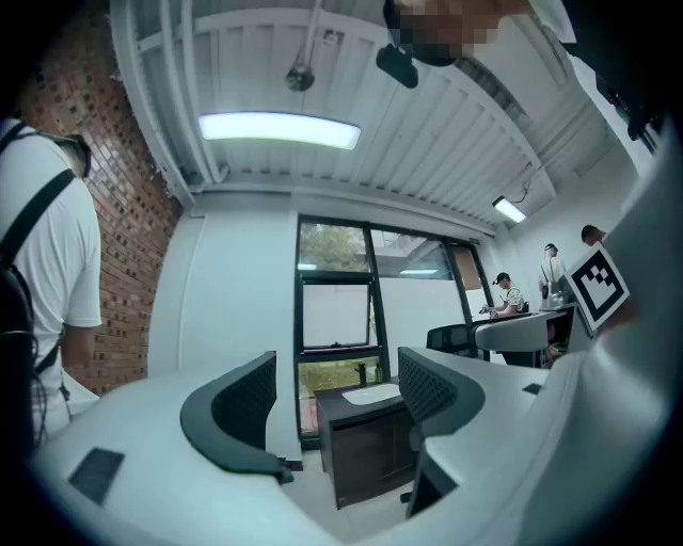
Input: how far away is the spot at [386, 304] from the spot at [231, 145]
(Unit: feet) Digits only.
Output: 8.0
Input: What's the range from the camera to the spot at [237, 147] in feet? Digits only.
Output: 4.0
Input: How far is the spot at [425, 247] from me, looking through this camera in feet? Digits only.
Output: 8.2
